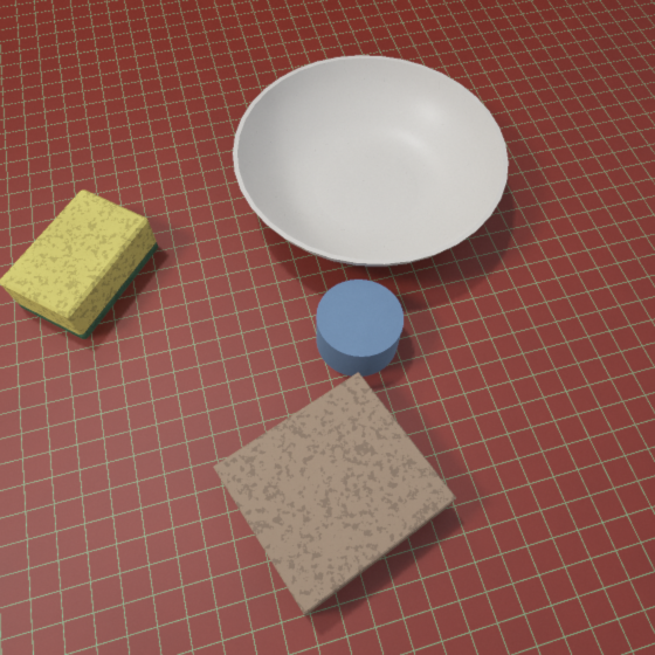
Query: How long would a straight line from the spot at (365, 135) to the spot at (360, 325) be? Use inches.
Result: 7.3
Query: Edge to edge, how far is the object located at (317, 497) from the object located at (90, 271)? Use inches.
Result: 5.2
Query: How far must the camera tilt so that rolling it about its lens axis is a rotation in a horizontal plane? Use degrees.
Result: 27
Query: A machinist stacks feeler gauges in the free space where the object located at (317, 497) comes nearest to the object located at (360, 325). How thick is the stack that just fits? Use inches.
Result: 0.4
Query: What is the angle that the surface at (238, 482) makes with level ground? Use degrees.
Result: 0
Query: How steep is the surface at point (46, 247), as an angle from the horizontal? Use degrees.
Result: 0
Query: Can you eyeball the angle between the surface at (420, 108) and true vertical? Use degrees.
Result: 46
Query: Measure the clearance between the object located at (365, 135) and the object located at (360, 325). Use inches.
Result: 0.4
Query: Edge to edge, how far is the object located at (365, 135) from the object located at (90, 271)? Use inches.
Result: 2.6
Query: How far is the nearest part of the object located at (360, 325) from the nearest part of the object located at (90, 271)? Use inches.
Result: 5.1
